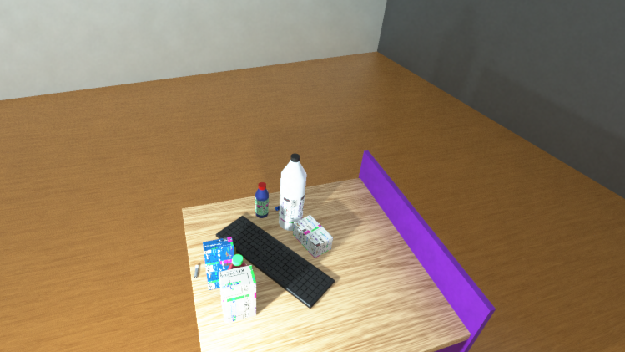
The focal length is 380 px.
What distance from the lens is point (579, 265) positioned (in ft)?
7.790

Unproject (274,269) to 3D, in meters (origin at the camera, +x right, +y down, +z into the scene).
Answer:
(-0.127, 0.308, 1.261)

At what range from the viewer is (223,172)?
9.087ft

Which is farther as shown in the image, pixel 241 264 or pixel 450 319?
pixel 450 319

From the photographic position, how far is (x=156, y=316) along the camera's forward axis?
6.140 feet

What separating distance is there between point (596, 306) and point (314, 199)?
1786 millimetres

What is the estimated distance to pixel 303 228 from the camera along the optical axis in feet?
4.439

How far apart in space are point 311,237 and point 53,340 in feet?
4.409

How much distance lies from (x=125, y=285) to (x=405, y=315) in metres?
1.490

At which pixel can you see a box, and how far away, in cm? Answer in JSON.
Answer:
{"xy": [312, 236], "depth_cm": 132.9}

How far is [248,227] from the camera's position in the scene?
1398 mm

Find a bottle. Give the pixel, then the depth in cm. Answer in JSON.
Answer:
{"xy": [261, 201], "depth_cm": 140.7}

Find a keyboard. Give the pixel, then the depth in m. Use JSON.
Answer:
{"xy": [278, 261], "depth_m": 1.289}

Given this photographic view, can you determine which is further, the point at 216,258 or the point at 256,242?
the point at 256,242

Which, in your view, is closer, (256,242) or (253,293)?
(253,293)

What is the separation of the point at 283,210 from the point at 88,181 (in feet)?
6.084

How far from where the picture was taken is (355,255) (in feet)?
4.463

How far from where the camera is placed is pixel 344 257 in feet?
4.420

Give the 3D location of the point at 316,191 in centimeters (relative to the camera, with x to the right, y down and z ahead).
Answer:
(1.7, 6.5, 161.4)

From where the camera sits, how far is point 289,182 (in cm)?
128.3
